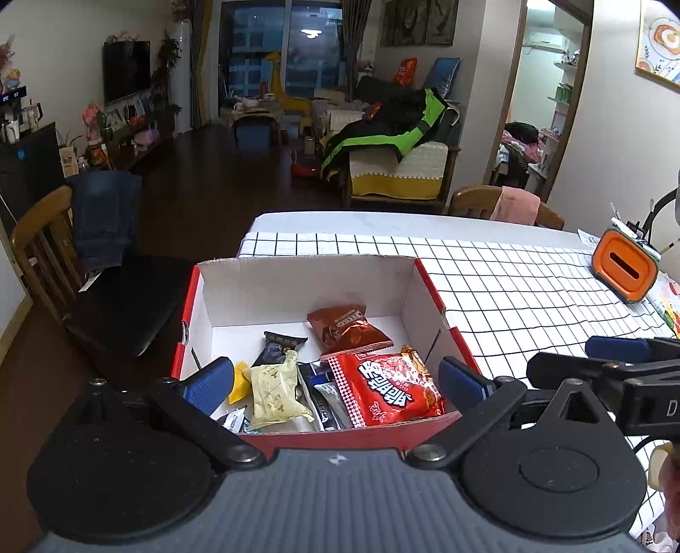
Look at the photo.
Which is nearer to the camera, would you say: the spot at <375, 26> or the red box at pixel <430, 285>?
That would be the red box at pixel <430, 285>.

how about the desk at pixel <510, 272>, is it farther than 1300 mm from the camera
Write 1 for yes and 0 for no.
0

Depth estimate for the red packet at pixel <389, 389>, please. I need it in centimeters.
Somewhere near 30.0 cm.

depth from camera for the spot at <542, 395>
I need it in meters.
0.081 m from the camera.

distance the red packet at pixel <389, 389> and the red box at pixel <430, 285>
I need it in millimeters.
Straight line: 132 mm.

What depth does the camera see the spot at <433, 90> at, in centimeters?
That's 191.2 cm.

